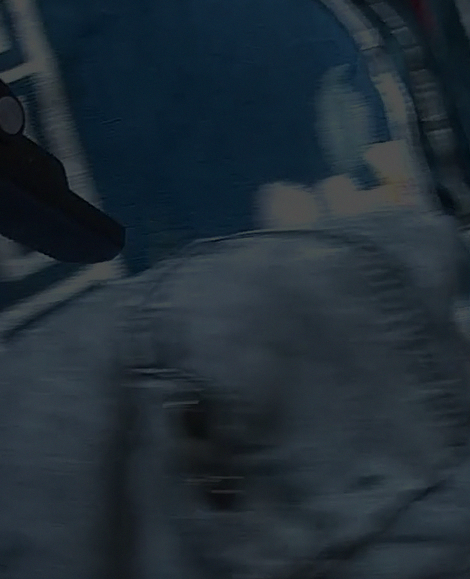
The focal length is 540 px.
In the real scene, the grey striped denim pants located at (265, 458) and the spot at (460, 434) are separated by 0.097 metres, point to point.
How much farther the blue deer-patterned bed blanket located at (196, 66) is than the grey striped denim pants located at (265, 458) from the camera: 0.065 metres.
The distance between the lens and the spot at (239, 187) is 0.247 metres.
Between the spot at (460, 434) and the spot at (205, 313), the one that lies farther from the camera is the spot at (460, 434).
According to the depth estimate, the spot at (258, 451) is 0.183 metres from the camera.
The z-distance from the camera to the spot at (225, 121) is 0.250 metres.
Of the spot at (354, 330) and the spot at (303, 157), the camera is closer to the spot at (354, 330).
